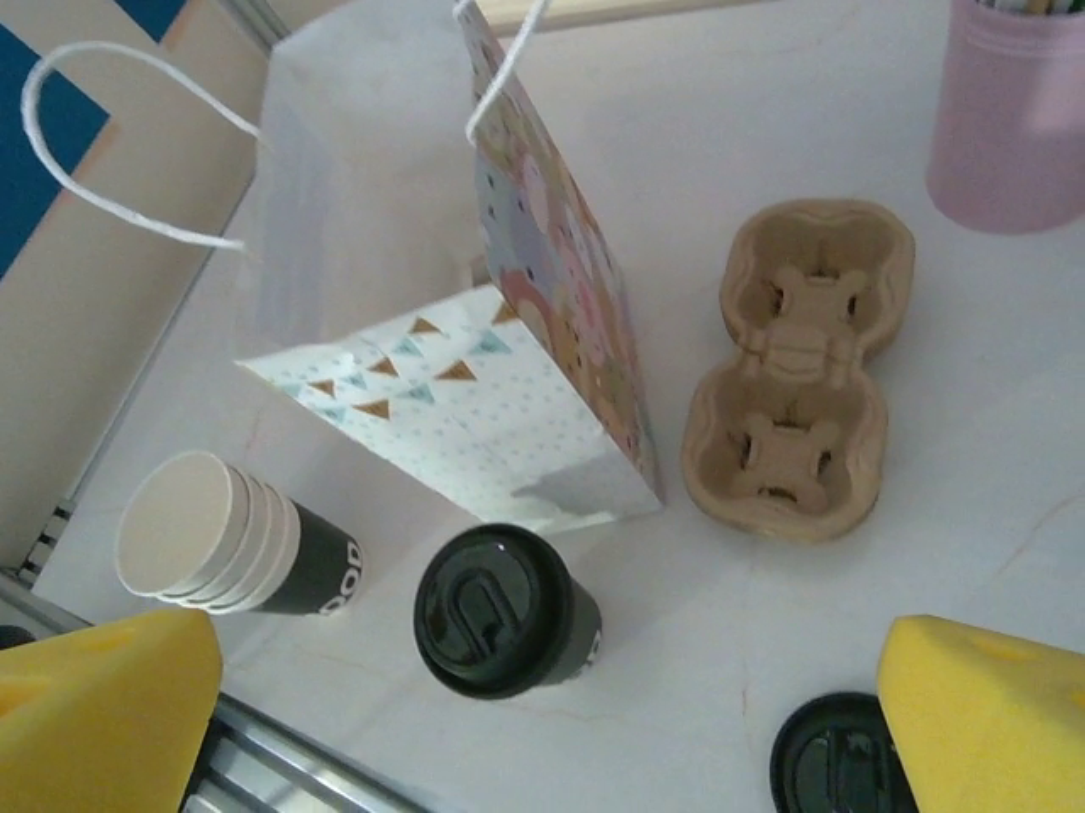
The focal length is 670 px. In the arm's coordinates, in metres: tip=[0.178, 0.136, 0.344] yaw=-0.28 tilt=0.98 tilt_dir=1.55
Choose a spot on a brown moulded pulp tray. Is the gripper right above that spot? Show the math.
Brown moulded pulp tray: pixel (789, 419)
Where the gripper would land: (763, 716)
Offset right in the image ≈ 0.040 m
Offset up in the image ≈ 0.164 m
Image right, in the arm's axes = (cos(yaw), sin(yaw)) = (cos(-0.28), sin(-0.28)) = (0.961, -0.276)
Image up, in the arm's axes = (-sin(yaw), cos(yaw)) = (0.276, 0.961)
Move = offset right * image right + offset up * image up = 0.040 * (0.961, -0.276) + 0.164 * (0.276, 0.961) = (0.084, 0.147) m
New position = tip + move = (0.178, 0.136) + (0.084, 0.147) = (0.262, 0.283) m
Length of the move = sqrt(0.084^2 + 0.147^2) = 0.169 m
Lined up (within 0.02 m)? 0.169 >= 0.02, so no
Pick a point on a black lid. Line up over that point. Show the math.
Black lid: pixel (495, 591)
Where the gripper would land: (763, 716)
Offset right in the image ≈ -0.110 m
Offset up in the image ≈ 0.055 m
Image right, in the arm's axes = (cos(yaw), sin(yaw)) = (cos(-0.28), sin(-0.28)) = (0.961, -0.276)
Image up, in the arm's axes = (-sin(yaw), cos(yaw)) = (0.276, 0.961)
Move = offset right * image right + offset up * image up = -0.110 * (0.961, -0.276) + 0.055 * (0.276, 0.961) = (-0.091, 0.083) m
New position = tip + move = (0.178, 0.136) + (-0.091, 0.083) = (0.087, 0.219) m
Length of the move = sqrt((-0.091)^2 + 0.083^2) = 0.123 m
Lined up already (within 0.02 m)? 0.123 >= 0.02, so no
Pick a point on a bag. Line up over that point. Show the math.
Bag: pixel (495, 385)
Where the gripper would land: (763, 716)
Offset right in the image ≈ -0.072 m
Offset up in the image ≈ 0.120 m
Image right, in the arm's axes = (cos(yaw), sin(yaw)) = (cos(-0.28), sin(-0.28)) = (0.961, -0.276)
Image up, in the arm's axes = (-sin(yaw), cos(yaw)) = (0.276, 0.961)
Move = offset right * image right + offset up * image up = -0.072 * (0.961, -0.276) + 0.120 * (0.276, 0.961) = (-0.036, 0.135) m
New position = tip + move = (0.178, 0.136) + (-0.036, 0.135) = (0.142, 0.271) m
Length of the move = sqrt((-0.036)^2 + 0.135^2) = 0.140 m
Lined up already (within 0.02 m)? 0.140 >= 0.02, so no
